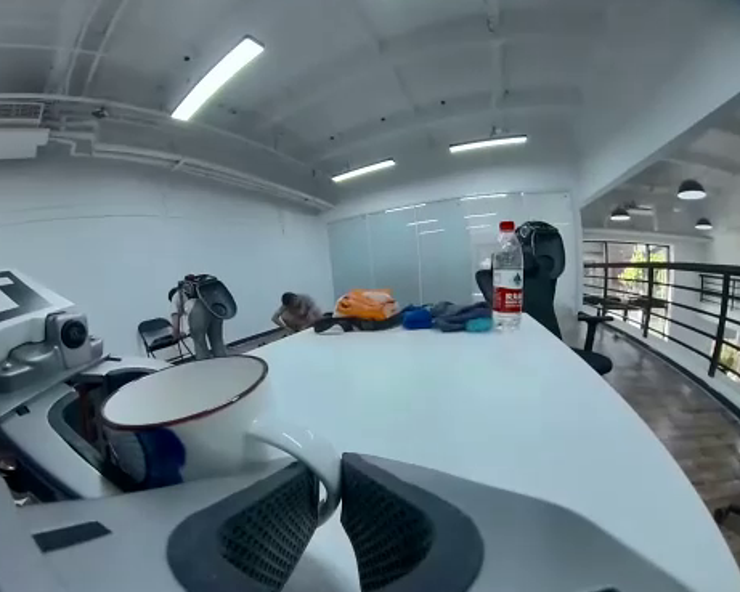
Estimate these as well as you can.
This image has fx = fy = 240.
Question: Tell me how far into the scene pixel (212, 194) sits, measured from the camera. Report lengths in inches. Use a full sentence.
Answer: Measured from the camera, pixel (212, 194) is 138.9 inches away.

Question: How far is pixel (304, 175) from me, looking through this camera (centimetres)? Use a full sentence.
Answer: Pixel (304, 175) sits 508.7 centimetres from the camera.

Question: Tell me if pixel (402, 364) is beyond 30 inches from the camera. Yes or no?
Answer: no

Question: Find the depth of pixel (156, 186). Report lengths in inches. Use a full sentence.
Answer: From where the picture was taken, pixel (156, 186) is about 105.1 inches away.

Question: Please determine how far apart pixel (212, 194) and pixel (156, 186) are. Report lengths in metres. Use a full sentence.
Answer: The distance separating pixel (212, 194) and pixel (156, 186) is roughly 0.966 metres.

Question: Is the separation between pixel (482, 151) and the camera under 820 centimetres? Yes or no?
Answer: yes

